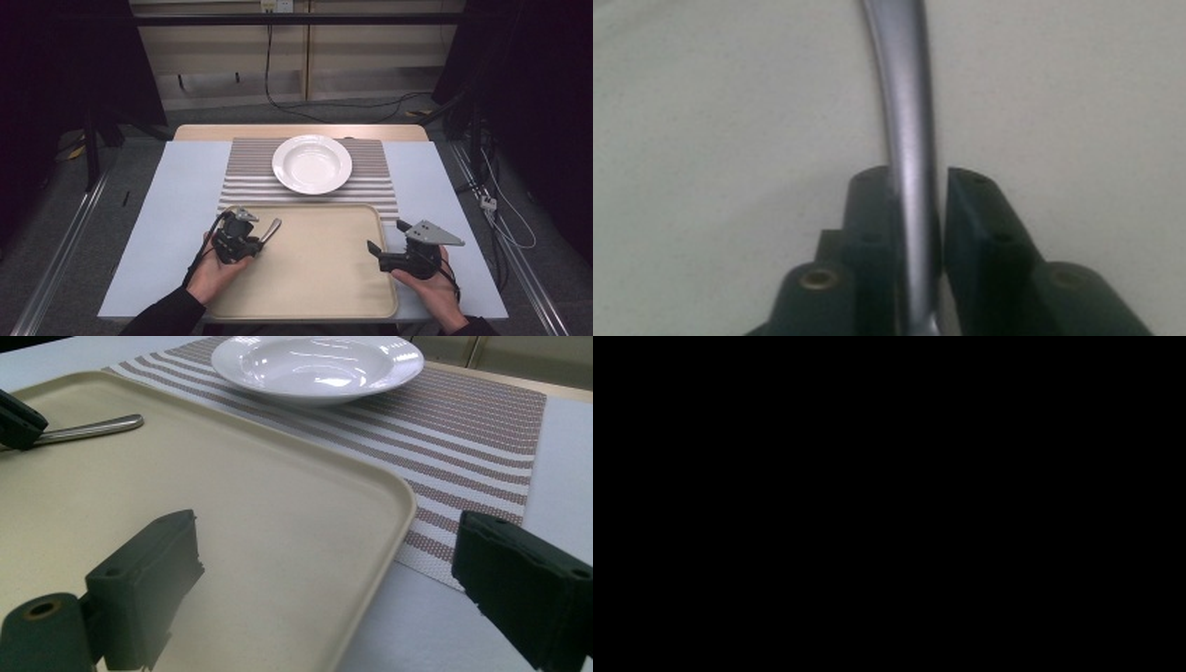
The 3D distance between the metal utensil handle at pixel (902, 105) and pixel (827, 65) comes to 2.9 cm.
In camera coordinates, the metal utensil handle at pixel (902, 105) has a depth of 11.0 cm.
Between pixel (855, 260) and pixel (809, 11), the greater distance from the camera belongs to pixel (809, 11).
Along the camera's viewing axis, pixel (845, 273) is 6.9 cm out.
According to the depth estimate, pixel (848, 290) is 6.6 cm from the camera.
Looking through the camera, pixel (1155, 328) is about 11.5 cm away.
